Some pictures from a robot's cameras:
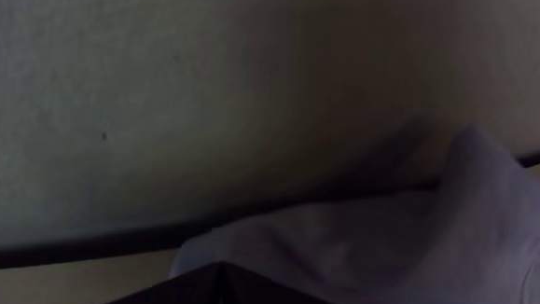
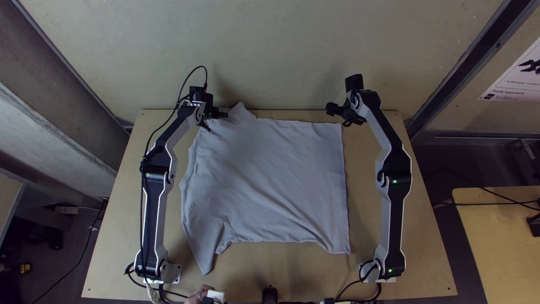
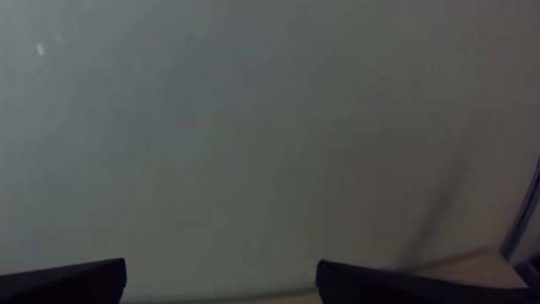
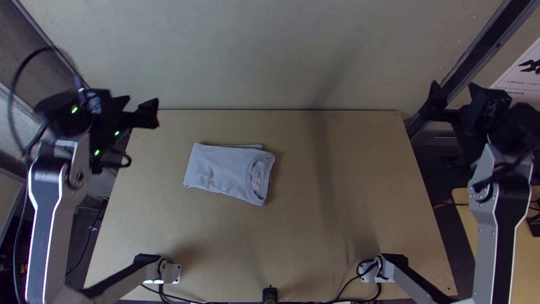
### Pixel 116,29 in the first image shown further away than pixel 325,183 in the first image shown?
no

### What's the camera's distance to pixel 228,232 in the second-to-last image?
about 526 millimeters

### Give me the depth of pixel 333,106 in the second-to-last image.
about 489 millimeters

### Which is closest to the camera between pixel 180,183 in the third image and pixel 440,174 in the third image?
pixel 180,183 in the third image

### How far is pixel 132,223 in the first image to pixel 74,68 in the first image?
about 86 millimeters

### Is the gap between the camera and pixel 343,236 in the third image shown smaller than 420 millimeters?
no

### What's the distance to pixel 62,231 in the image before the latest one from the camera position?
about 437 millimeters

